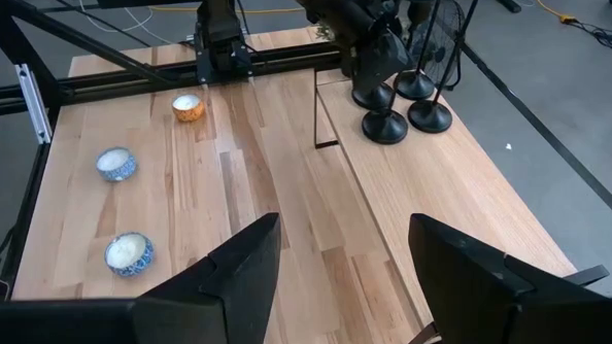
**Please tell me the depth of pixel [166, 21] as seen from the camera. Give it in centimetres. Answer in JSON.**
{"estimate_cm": 254.3}

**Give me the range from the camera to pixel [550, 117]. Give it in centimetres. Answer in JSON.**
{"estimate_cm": 196.3}

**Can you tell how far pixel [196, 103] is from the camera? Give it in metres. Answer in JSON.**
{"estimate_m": 0.700}

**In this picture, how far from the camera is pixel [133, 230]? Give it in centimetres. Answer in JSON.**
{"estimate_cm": 56.0}

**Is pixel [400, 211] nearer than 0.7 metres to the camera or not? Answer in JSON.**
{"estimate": true}

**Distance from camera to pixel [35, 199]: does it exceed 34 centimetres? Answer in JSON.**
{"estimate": true}

